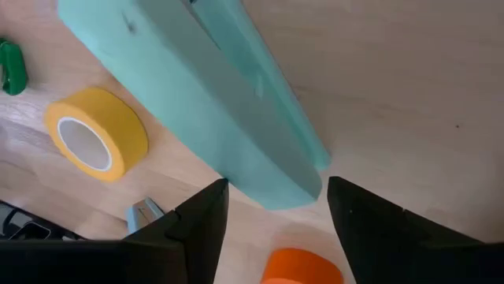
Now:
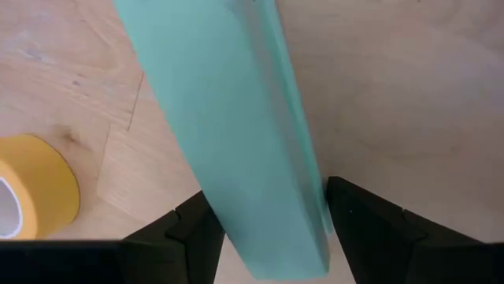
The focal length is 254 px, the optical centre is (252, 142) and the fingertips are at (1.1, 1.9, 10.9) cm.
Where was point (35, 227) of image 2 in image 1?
[121, 162]
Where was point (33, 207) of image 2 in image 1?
[117, 149]
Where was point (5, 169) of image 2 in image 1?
[86, 119]
